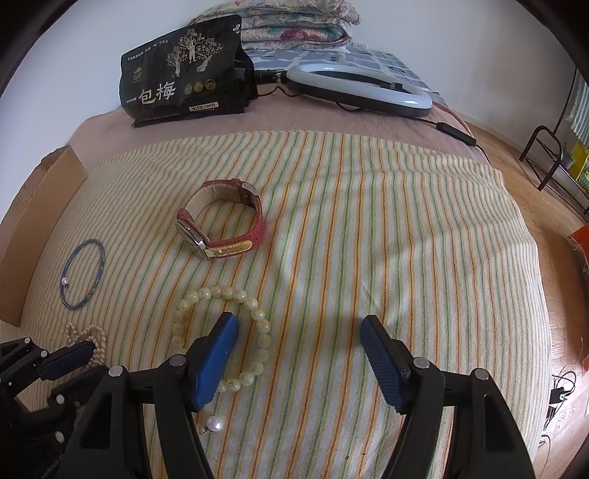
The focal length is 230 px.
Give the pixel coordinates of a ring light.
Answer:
(361, 90)

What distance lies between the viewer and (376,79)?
33.7cm

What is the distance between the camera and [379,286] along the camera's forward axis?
5.05 inches

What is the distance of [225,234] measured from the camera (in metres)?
0.15

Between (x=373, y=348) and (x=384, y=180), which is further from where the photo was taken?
(x=384, y=180)

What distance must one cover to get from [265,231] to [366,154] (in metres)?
0.13

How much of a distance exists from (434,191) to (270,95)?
281 mm

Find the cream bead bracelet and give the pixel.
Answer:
[254, 313]

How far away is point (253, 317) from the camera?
0.12 m

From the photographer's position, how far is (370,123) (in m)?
0.23

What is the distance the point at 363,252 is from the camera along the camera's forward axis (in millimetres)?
140

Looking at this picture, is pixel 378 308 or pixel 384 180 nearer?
pixel 378 308

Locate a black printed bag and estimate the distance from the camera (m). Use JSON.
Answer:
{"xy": [184, 92], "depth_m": 0.230}

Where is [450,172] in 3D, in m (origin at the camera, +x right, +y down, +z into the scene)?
(0.159, -0.087, 0.182)

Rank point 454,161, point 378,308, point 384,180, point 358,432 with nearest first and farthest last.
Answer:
point 358,432 → point 378,308 → point 384,180 → point 454,161

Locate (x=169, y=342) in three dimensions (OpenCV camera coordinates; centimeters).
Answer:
(-7.6, 5.1, 11.3)

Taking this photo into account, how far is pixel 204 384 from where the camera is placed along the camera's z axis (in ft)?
0.23

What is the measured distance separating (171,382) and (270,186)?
0.485 feet

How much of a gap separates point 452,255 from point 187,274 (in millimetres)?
185

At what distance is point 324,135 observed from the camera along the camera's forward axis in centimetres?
20.9
